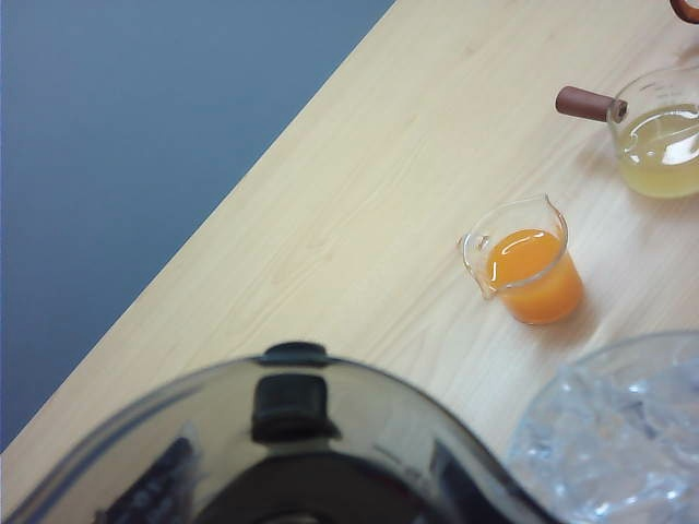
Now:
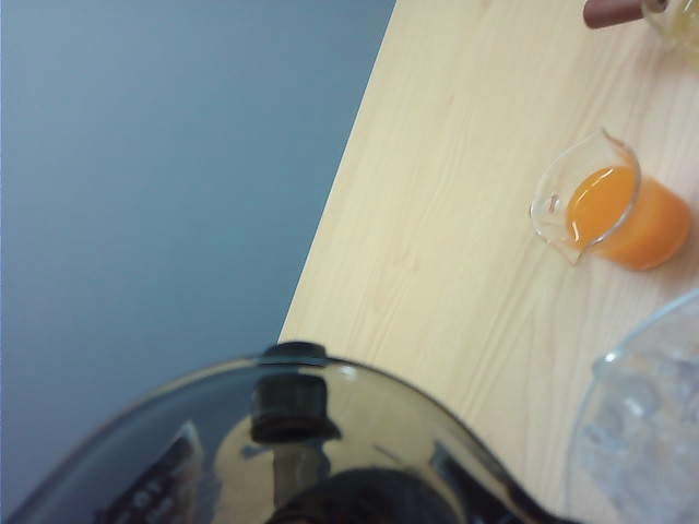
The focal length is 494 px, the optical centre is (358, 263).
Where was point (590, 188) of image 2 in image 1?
[518, 241]
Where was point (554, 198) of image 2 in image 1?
[485, 238]
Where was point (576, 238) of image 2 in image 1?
[493, 278]
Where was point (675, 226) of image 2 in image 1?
[569, 297]
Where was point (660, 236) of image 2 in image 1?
[557, 300]
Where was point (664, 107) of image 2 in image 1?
[589, 199]
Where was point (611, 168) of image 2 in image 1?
[542, 232]
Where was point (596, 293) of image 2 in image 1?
[486, 331]
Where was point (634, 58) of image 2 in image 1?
[578, 150]
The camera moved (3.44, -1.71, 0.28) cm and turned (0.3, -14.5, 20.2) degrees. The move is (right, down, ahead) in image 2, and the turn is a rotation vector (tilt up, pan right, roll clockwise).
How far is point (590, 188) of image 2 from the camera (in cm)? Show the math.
Same point in image 1: (518, 241)
Lens distortion: small
With the camera's turn undone = (518, 241) rotated by (-0.3, 14.5, -20.2) degrees = (649, 157)
Disparity in x = 649 - 590 = 59 px
Pixels from centre = 649 - 358 = 291 px
Depth = (focal length * move right - pixels from centre * move ahead) / disparity = (494 * 3.44 - 291 * 0.28) / 59 = (1699.36 - 81.48) / 59 = 1617.88 / 59 = 27.4 cm
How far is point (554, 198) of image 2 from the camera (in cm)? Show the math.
Same point in image 1: (485, 238)
Lens distortion: small
With the camera's turn undone = (485, 238) rotated by (-0.3, 14.5, -20.2) degrees = (609, 168)
Disparity in x = 609 - 554 = 55 px
Pixels from centre = 609 - 358 = 251 px
Depth = (focal length * move right - pixels from centre * move ahead) / disparity = (494 * 3.44 - 251 * 0.28) / 55 = (1699.36 - 70.28) / 55 = 1629.08 / 55 = 29.6 cm
